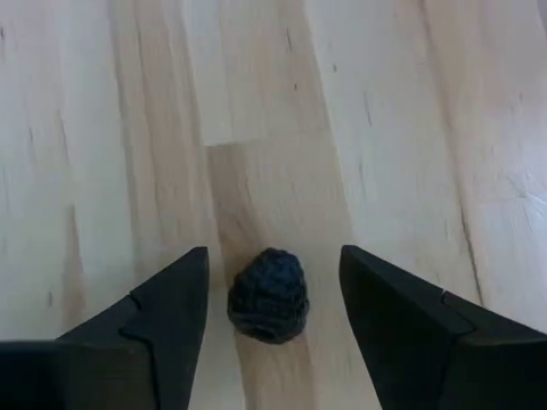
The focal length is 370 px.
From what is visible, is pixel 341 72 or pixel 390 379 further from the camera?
pixel 341 72

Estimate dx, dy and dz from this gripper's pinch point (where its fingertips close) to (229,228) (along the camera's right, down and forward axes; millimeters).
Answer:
(-17, -11, 8)

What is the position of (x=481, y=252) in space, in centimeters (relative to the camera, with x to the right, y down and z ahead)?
(7.0, 1.6, 12.9)

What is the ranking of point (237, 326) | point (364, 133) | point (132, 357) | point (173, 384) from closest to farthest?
1. point (132, 357)
2. point (173, 384)
3. point (237, 326)
4. point (364, 133)

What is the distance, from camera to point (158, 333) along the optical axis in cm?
6.2

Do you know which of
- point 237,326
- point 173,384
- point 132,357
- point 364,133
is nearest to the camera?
point 132,357

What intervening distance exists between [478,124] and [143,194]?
0.387ft

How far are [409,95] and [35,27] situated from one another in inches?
5.11

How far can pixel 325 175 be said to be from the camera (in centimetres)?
12.4

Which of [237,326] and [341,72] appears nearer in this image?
[237,326]

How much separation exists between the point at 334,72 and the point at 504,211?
0.07 metres

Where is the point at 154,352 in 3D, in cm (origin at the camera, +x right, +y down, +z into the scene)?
(-2.0, 2.4, 5.9)

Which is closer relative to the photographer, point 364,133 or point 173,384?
point 173,384

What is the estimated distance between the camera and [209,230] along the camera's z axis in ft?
0.38

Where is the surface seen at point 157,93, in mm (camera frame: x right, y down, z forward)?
(-38, -37, 120)

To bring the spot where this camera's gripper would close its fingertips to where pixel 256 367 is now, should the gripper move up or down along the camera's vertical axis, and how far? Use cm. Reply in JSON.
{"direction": "down", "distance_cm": 3.1}

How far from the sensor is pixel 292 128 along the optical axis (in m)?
0.12

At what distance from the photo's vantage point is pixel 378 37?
0.14m

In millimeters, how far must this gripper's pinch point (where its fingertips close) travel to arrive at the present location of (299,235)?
14

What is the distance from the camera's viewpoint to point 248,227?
0.12 meters

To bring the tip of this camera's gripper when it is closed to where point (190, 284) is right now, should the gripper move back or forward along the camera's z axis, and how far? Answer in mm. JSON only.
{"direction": "back", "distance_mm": 28}

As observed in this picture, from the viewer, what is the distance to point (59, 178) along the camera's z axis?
0.368 feet

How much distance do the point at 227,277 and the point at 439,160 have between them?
0.270 feet

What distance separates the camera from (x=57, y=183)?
0.367 ft

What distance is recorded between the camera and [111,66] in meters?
0.12

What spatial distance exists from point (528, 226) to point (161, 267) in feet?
0.41

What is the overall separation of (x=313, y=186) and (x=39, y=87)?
0.313 ft
